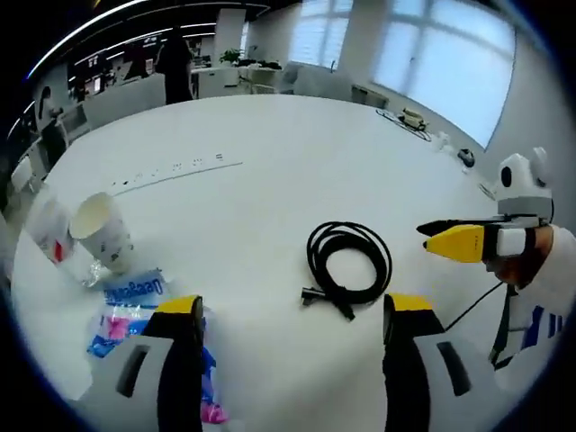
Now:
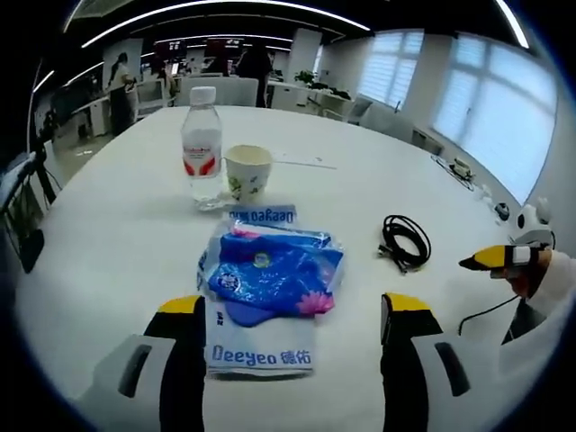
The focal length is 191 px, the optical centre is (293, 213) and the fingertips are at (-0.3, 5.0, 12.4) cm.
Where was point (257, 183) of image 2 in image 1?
[111, 248]
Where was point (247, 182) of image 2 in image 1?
[99, 253]
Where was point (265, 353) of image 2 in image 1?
out of view
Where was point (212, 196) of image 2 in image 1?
[83, 274]
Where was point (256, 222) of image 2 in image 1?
[126, 301]
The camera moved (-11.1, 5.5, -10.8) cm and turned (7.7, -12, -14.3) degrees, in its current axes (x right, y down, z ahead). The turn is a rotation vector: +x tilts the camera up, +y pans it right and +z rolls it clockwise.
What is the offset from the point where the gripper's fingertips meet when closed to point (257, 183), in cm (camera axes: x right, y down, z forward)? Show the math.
Same point in image 1: (111, 248)
Lens distortion: too large to triangulate
Depth by eye: about 26.5 cm
Right of the camera: about -5.1 cm
Down from the camera: about -4.4 cm
From the fingertips = (right, down, depth) - fingertips = (-5.1, -4.4, 26.5) - (-0.3, 5.0, 12.4) = (-4.8, -9.4, 14.1) cm
Between the fingers? no
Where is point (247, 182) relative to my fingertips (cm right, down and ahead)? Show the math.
Same point in image 1: (99, 253)
Lens distortion: too large to triangulate
Depth by eye: about 25.6 cm
Right of the camera: about -6.4 cm
Down from the camera: about -4.4 cm
From the fingertips = (right, down, depth) - fingertips = (-6.4, -4.4, 25.6) - (-0.3, 5.0, 12.4) = (-6.1, -9.4, 13.2) cm
Between the fingers? no
